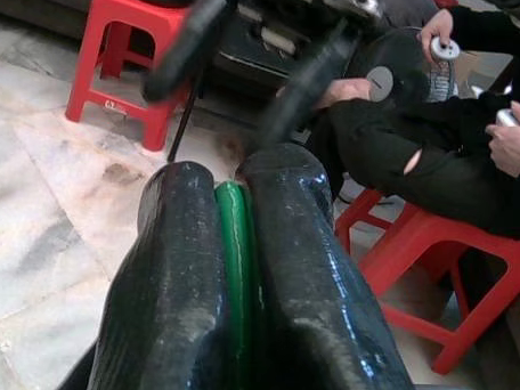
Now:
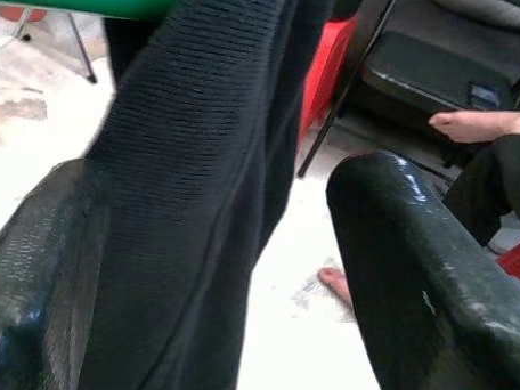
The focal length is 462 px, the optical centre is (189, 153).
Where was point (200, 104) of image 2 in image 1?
moved
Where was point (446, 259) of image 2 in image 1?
on the gripper
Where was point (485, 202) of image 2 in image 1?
[327, 164]
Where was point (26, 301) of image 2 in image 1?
on the gripper
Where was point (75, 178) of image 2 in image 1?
on the gripper
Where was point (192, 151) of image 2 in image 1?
moved
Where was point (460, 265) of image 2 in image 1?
on the gripper
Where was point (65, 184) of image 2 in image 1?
on the gripper
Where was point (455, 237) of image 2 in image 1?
on the gripper
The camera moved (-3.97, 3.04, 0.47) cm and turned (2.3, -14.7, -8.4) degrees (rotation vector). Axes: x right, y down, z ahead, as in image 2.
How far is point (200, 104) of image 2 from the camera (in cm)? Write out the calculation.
In image 1: it moved, so can't triangulate
Depth by eye: about 9.8 cm
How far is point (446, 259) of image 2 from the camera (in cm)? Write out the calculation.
In image 1: it moves with the camera, so can't triangulate
Depth by eye: about 6.2 cm
